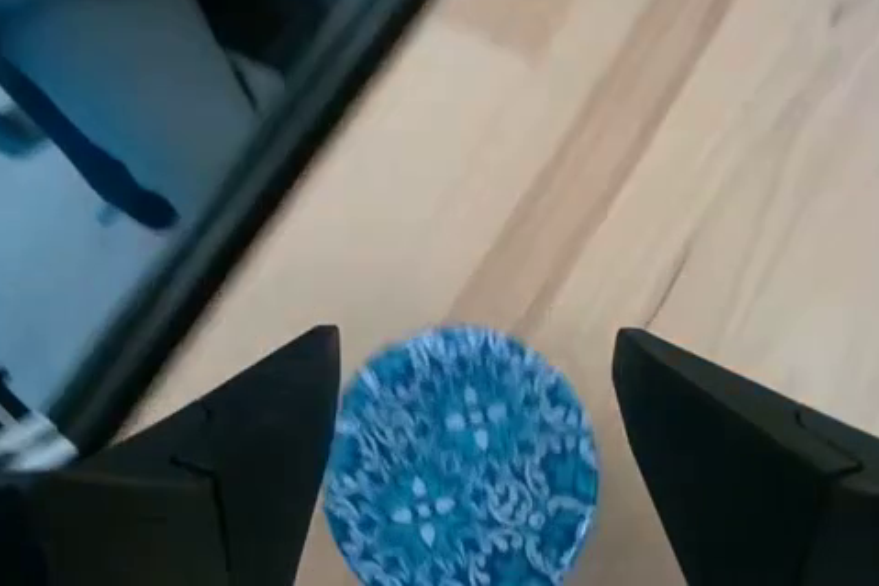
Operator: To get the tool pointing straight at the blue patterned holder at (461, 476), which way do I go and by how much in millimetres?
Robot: Go 4 millimeters to the left and 33 millimeters down.
